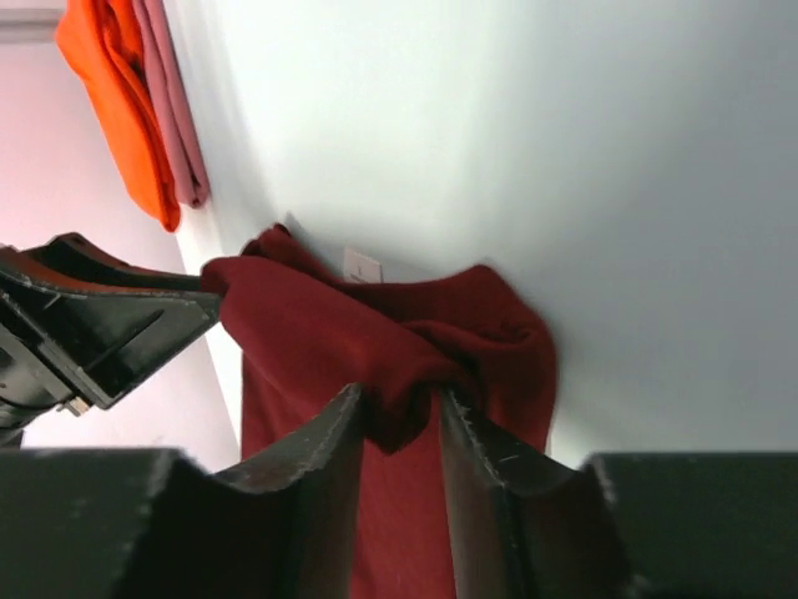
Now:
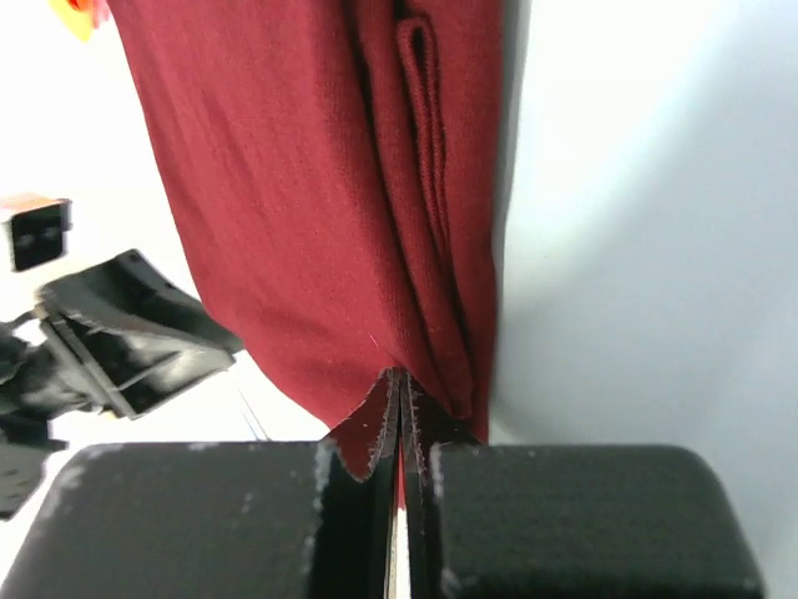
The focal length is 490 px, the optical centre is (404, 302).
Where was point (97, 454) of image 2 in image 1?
moved
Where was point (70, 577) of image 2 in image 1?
on the gripper
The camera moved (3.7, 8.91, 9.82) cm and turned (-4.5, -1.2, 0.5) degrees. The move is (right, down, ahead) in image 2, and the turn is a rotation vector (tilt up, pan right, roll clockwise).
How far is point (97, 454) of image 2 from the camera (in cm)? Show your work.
Same point in image 1: it moved, so can't triangulate
Depth by eye ~ 3.5 cm
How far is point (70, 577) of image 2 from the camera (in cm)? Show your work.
Same point in image 1: it moves with the camera, so can't triangulate
Depth by eye ~ 3.0 cm
